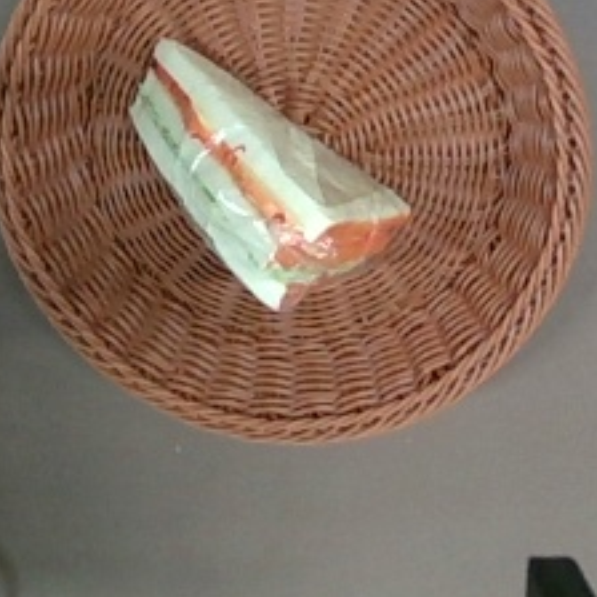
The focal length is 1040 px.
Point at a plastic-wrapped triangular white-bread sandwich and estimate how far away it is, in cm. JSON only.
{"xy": [283, 209], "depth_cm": 43.8}
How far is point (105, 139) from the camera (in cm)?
54.5
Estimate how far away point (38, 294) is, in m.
0.53
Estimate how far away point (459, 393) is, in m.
0.52
